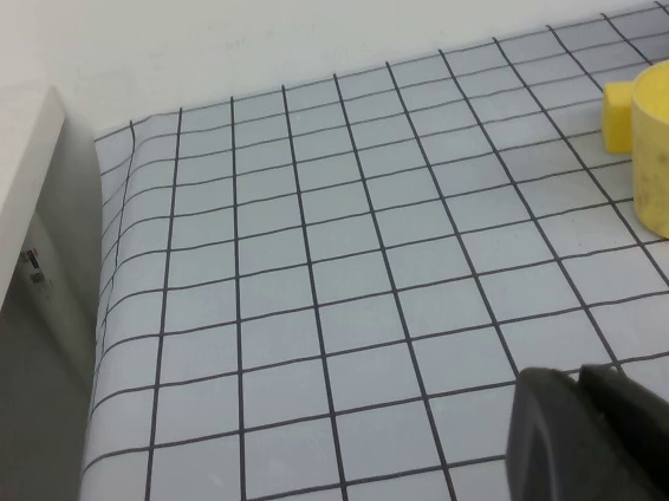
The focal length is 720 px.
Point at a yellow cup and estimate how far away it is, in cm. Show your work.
Location: (651, 83)
Edge pixels: (650, 67), (650, 229)
Size in pixels = 229 − 67 = 162 px
Actual size ≈ 10.2 cm
Depth = focal length × actual size / size in pixels = 720 × 10.2 / 162 = 45.3 cm
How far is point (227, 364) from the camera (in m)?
0.44
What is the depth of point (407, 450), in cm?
37.0
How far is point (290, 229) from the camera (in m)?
0.53
